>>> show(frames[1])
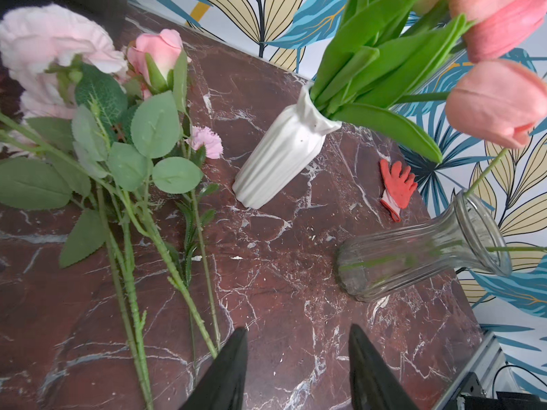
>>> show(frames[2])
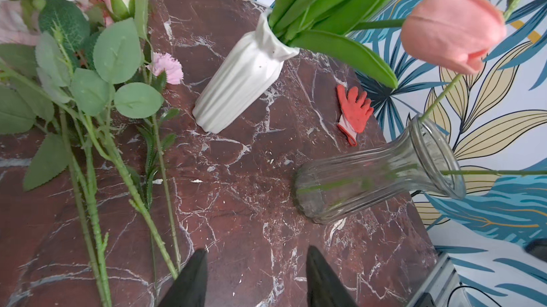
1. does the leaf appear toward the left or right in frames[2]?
Left.
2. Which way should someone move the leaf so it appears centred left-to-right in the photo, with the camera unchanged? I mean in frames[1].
Right.
